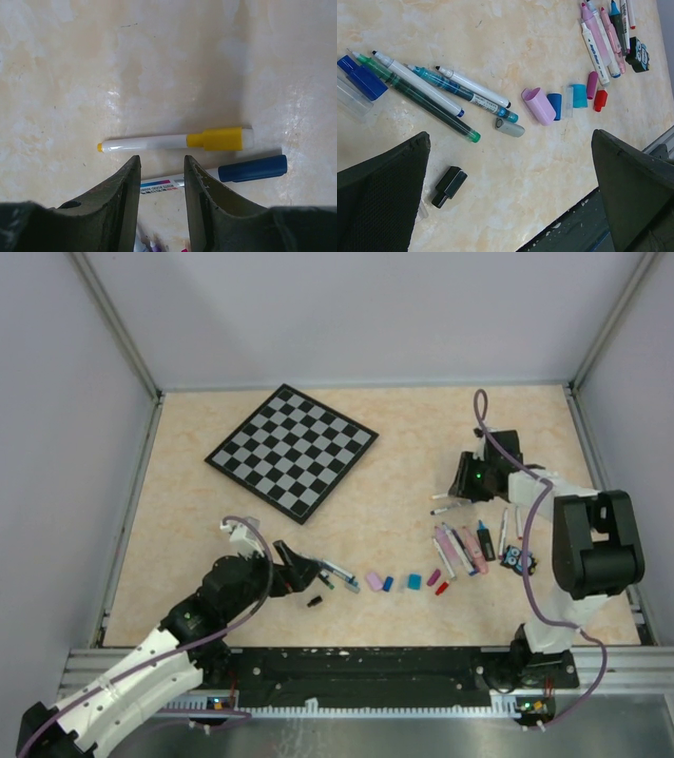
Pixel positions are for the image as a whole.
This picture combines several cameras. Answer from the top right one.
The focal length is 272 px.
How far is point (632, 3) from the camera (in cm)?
55.9
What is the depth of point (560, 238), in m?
0.315
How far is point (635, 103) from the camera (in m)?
0.515
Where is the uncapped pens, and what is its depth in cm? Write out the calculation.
Pixel: (428, 88)
Edges: (373, 51), (463, 115)
Span in pixels = √((463 - 373)² + (115 - 51)²) = 110 px
True span ≈ 8.5 cm
Distance from the camera = focal length · true span / span in pixels = 272 · 8.5 / 110 = 21.0 cm
